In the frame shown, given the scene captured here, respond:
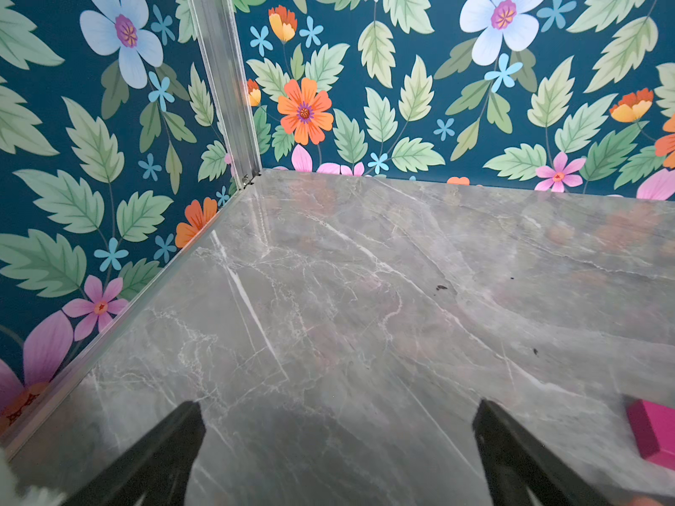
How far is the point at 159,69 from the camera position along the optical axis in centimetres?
32.4

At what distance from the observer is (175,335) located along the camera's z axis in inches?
9.18

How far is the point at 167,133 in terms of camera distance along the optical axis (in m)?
0.34

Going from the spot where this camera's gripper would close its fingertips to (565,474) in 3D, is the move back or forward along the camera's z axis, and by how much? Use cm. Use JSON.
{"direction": "back", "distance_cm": 3.3}

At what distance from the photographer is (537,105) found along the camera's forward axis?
0.34 meters

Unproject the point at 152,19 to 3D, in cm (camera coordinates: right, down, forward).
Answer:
(-19.7, -23.4, 31.0)

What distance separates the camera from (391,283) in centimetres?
26.6

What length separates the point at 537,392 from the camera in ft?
0.61

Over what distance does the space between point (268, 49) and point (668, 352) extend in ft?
1.68

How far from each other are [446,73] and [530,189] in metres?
0.19

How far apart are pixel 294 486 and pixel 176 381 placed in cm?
10.8

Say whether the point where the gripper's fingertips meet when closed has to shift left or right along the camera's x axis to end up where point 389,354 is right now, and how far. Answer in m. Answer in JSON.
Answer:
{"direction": "right", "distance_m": 0.036}

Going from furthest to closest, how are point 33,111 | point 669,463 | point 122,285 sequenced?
1. point 122,285
2. point 33,111
3. point 669,463

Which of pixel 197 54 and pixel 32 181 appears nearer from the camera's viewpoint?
pixel 32 181

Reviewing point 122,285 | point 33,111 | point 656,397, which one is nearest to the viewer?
point 656,397

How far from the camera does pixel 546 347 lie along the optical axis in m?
0.21

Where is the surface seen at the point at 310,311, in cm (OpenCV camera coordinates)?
(-2.3, 4.8, 24.5)

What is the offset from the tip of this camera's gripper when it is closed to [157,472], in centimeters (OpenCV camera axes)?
(-4.9, 0.2, -2.2)

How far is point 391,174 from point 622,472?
0.37 m

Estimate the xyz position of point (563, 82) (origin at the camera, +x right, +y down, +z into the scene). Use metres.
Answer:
(0.262, -0.184, 0.320)

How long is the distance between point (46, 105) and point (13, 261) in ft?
0.39

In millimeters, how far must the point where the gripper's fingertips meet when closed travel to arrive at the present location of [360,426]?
97

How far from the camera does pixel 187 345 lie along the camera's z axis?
22.5 centimetres

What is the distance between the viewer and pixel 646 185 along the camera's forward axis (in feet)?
1.14

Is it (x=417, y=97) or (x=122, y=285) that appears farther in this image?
(x=417, y=97)

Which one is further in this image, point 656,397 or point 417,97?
point 417,97

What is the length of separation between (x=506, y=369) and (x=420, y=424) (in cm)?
7.6
